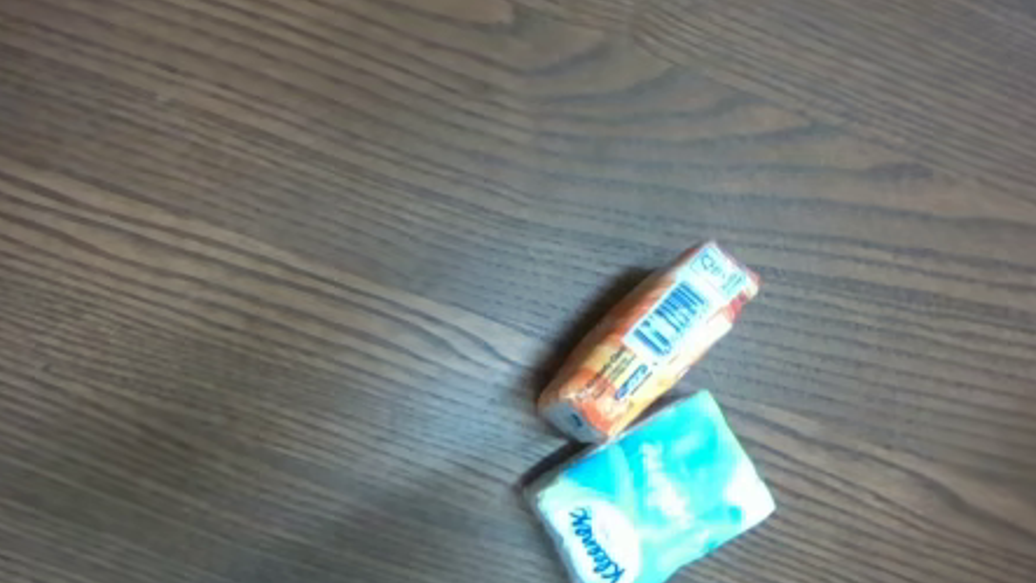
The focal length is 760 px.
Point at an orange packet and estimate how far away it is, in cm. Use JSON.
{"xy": [667, 321], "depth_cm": 24.7}
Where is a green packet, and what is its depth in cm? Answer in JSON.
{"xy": [658, 497], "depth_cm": 26.3}
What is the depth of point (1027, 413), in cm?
31.7
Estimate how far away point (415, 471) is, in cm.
28.3
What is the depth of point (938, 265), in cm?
31.6
